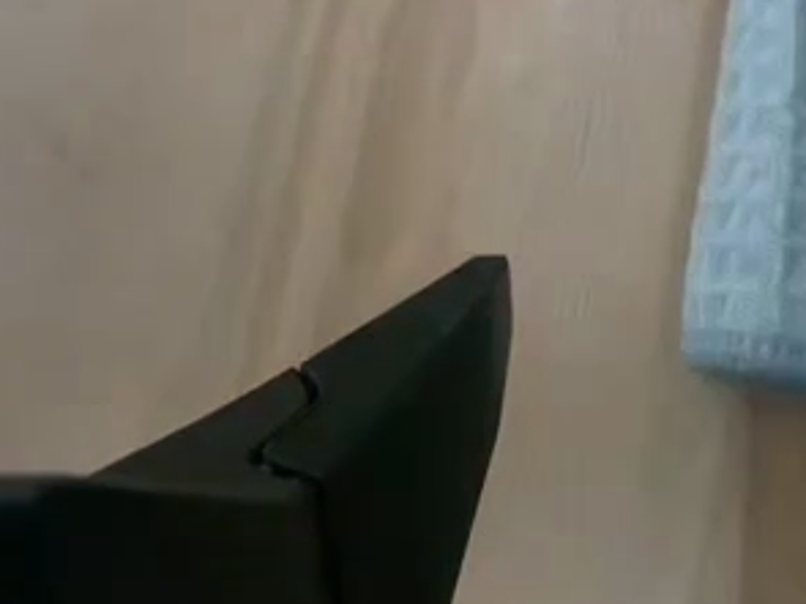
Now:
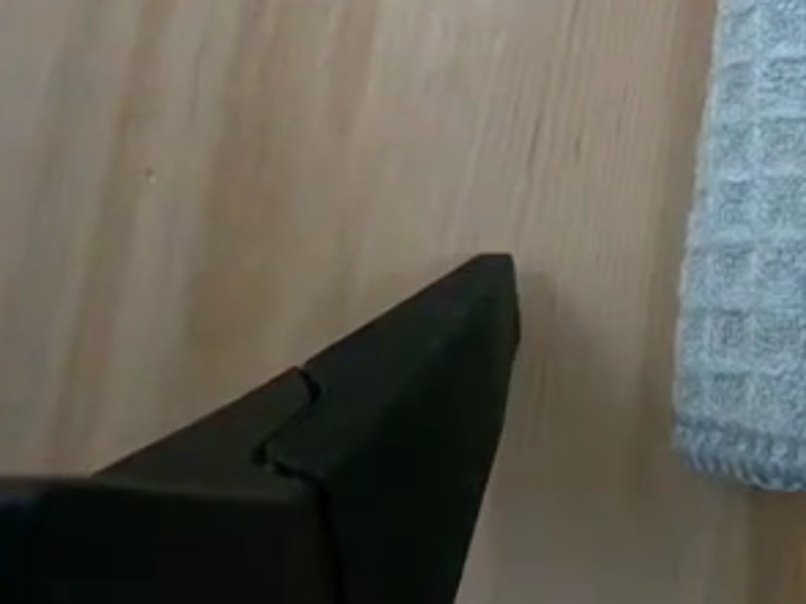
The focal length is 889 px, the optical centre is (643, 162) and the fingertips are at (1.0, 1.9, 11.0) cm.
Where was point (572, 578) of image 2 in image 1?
[594, 477]
